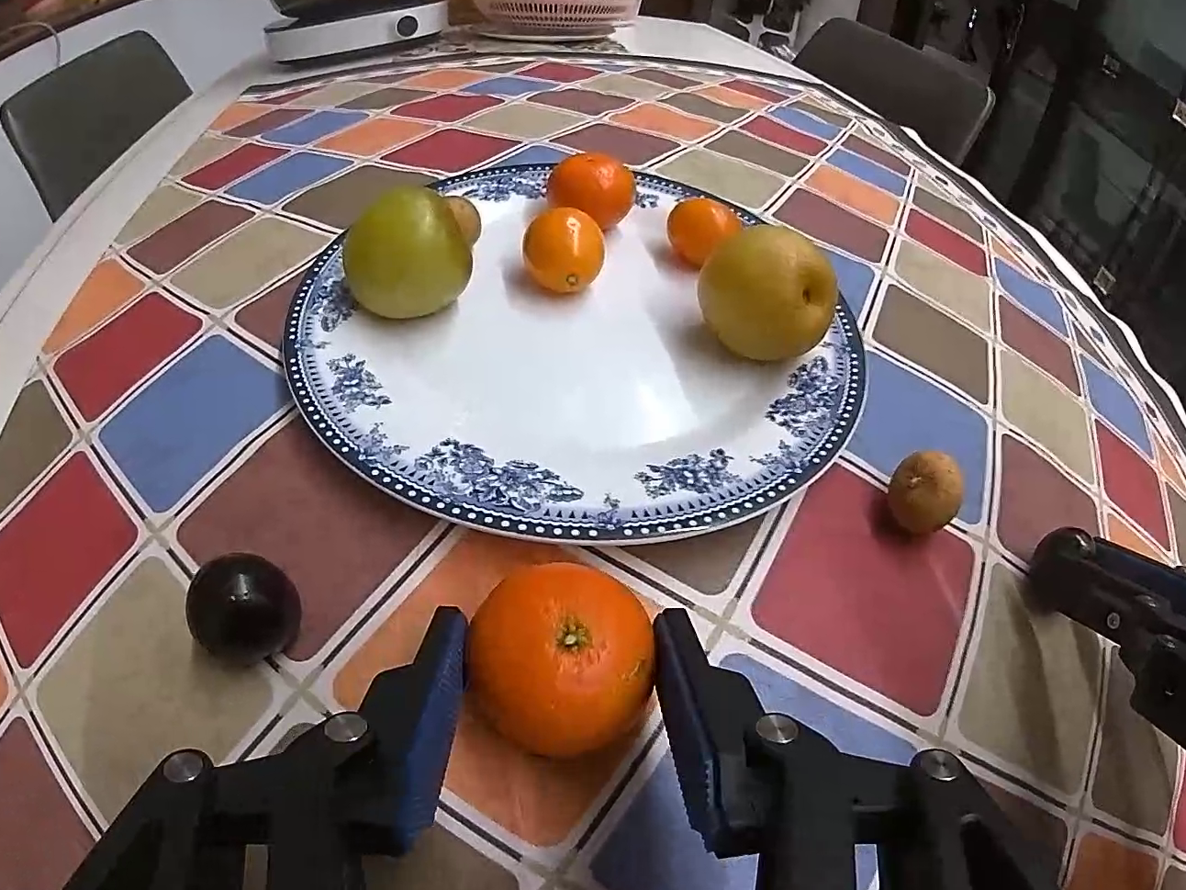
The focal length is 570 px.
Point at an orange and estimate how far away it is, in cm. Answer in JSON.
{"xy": [558, 658], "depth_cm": 9.9}
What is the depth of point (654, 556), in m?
0.15
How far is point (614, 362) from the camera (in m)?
0.19
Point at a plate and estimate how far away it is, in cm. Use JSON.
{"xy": [594, 417], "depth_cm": 17.4}
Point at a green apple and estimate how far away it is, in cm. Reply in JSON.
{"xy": [406, 255], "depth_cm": 17.0}
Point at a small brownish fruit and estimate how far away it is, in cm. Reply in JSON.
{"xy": [925, 491], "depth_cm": 14.4}
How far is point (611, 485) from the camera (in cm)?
15.1
